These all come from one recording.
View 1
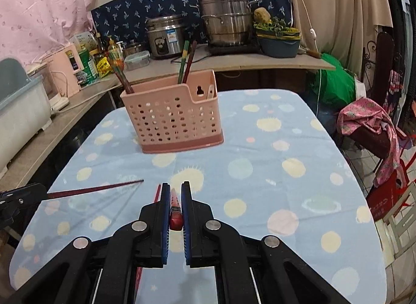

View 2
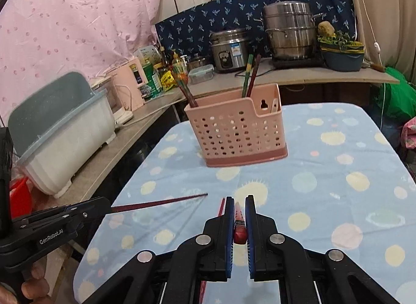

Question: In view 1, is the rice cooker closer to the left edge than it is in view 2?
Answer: yes

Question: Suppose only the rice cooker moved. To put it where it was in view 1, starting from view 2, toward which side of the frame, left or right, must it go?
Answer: left

